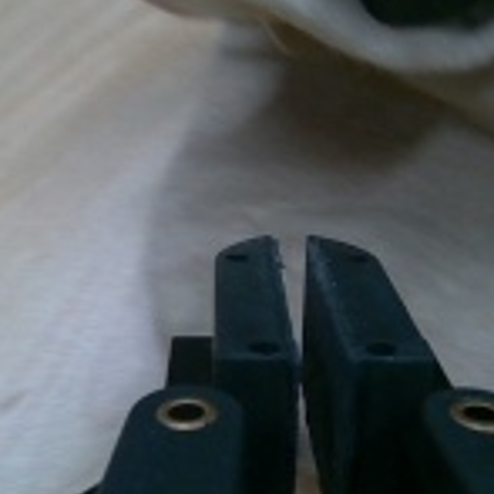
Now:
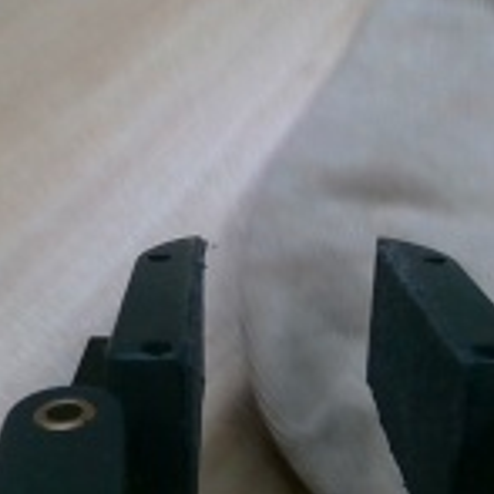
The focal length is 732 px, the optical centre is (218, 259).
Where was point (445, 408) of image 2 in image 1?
on the gripper
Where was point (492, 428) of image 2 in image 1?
on the gripper
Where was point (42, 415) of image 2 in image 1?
on the gripper
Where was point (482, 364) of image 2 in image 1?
on the gripper
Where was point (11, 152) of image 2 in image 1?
out of view
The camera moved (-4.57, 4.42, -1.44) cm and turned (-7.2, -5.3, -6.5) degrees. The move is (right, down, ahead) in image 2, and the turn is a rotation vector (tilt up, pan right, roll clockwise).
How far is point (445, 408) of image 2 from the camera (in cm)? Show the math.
Same point in image 1: it moves with the camera, so can't triangulate
Depth by eye ≈ 7.4 cm
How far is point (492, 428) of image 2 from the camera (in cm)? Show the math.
Same point in image 1: it moves with the camera, so can't triangulate
Depth by eye ≈ 7.1 cm
